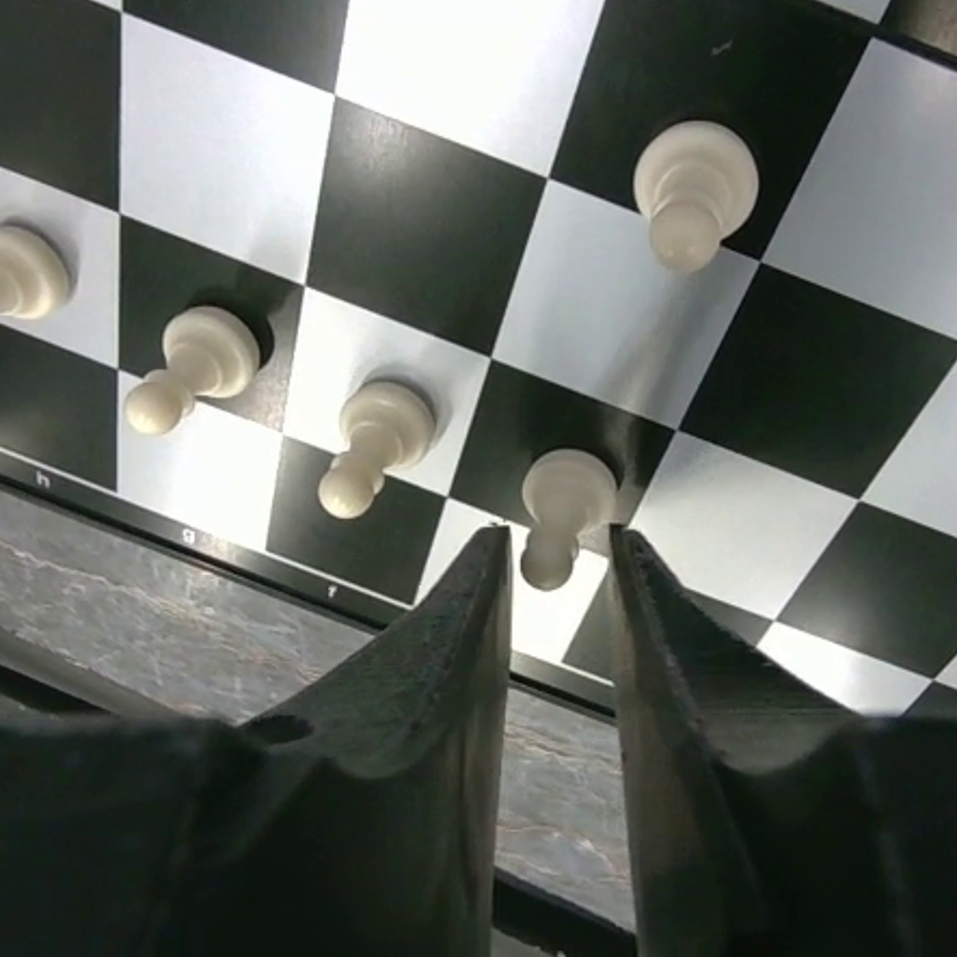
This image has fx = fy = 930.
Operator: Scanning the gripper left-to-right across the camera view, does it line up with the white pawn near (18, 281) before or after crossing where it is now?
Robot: before
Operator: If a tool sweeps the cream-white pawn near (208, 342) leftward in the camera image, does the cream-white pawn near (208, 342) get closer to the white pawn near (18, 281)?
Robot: yes
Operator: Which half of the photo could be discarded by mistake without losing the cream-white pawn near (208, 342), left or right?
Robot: right
